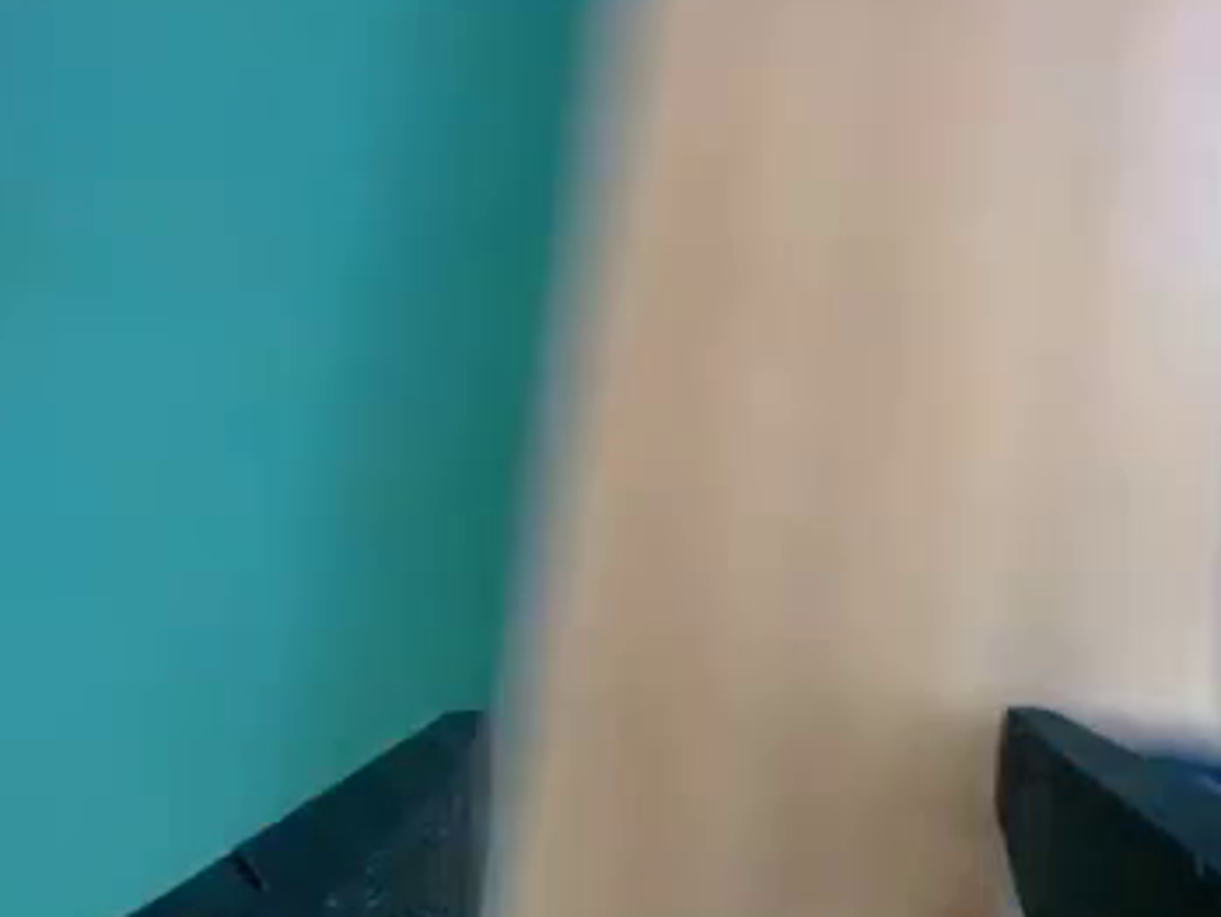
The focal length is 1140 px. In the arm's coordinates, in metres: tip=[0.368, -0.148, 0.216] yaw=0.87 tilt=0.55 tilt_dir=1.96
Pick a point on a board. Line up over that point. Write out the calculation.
Board: pixel (883, 481)
Spot straight below the gripper: (523, 753)
Error right in the picture ≈ 0.094 m
Error up in the picture ≈ 0.072 m
Picture right, in the arm's axes = (cos(yaw), sin(yaw)) = (cos(0.87), sin(0.87)) = (0.645, 0.764)
Picture up, in the arm's axes = (-sin(yaw), cos(yaw)) = (-0.764, 0.645)
Move = error right * picture right + error up * picture up = 0.094 * (0.645, 0.764) + 0.072 * (-0.764, 0.645) = (0.006, 0.118) m
Target = tip + move = (0.368, -0.148) + (0.006, 0.118) = (0.374, -0.030) m
Distance to move = sqrt(0.006^2 + 0.118^2) = 0.118 m
Lined up already (within 0.02 m)? 0.118 >= 0.02, so no
